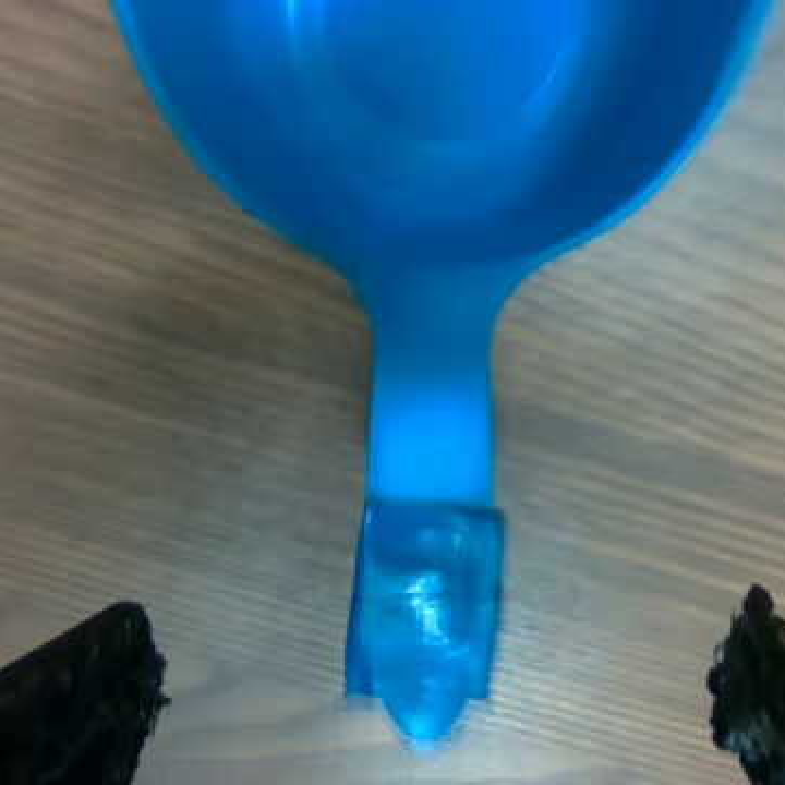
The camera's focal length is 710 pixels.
(1) Tell me the horizontal and vertical moves to align the end effector with the blue scoop seen at column 439, row 134. [m]
Solution: left: 0.002 / up: 0.057
(2) would 0.032 m of forward travel leave the gripper short of the blue scoop seen at column 439, row 134
(Y/N)
Solution: Y
